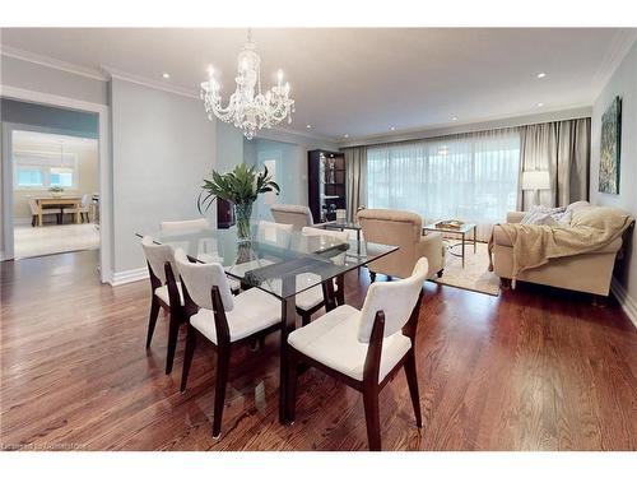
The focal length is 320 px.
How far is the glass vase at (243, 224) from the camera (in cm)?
252.1
